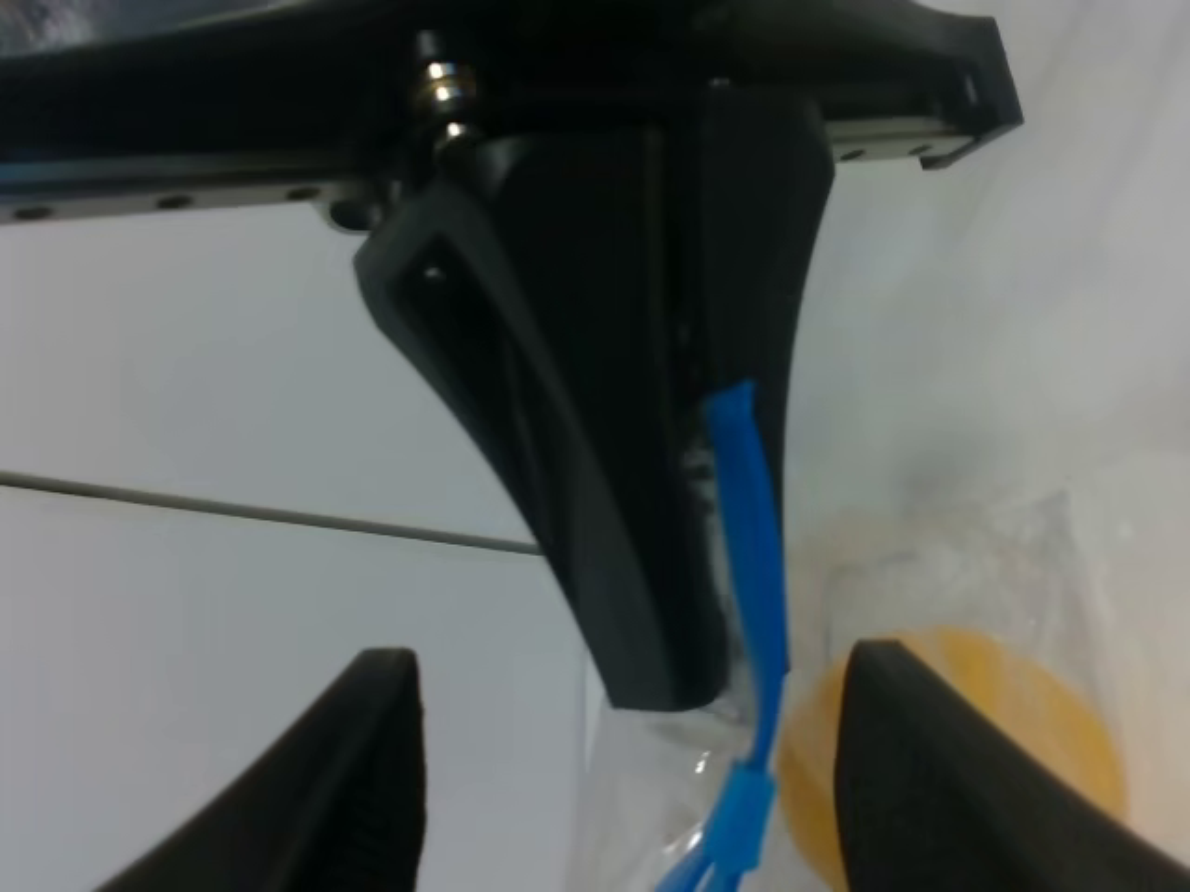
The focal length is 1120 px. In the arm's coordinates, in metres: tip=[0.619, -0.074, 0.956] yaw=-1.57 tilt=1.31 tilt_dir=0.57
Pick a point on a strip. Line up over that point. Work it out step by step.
Strip: at (748, 539)
Going straight down, the gripper lands at: (652, 730)
Gap right in the picture ≈ 0.019 m
Gap up in the picture ≈ 0.015 m
Picture right, in the arm's axes = (cos(yaw), sin(yaw)) = (cos(-1.57), sin(-1.57)) = (0.001, -1.000)
Picture up, in the arm's axes = (-sin(yaw), cos(yaw)) = (1.000, 0.001)
Move = gap right * picture right + gap up * picture up = 0.019 * (0.001, -1.000) + 0.015 * (1.000, 0.001) = (0.015, -0.019) m
Target = tip + move = (0.619, -0.074) + (0.015, -0.019) = (0.634, -0.093) m
Distance to move = sqrt(0.015^2 + (-0.019)^2) = 0.024 m
Lined up to begin with (within 0.02 m)? 0.024 >= 0.02, so no
